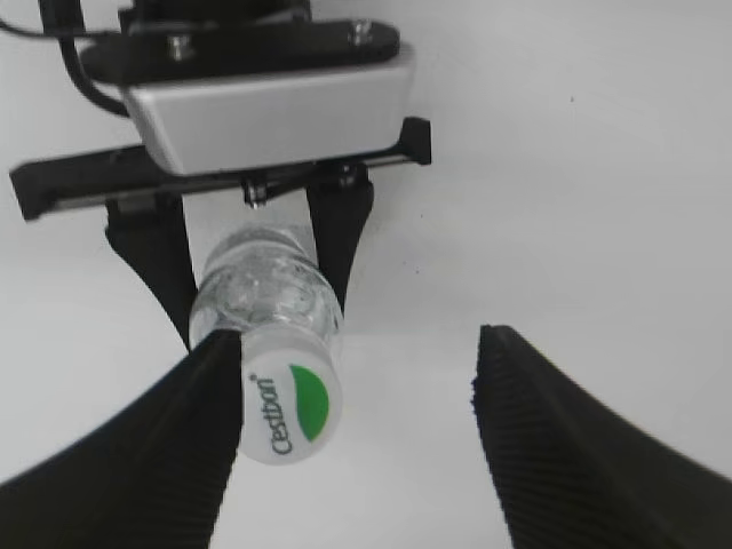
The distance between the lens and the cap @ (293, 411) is 14.3 centimeters.
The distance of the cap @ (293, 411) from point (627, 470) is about 9.0 centimeters.
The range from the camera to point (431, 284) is 33.2 centimeters.
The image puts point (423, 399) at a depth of 33.9 centimeters.
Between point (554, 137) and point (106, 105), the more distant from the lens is point (554, 137).
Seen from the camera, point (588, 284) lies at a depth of 35.0 centimeters.
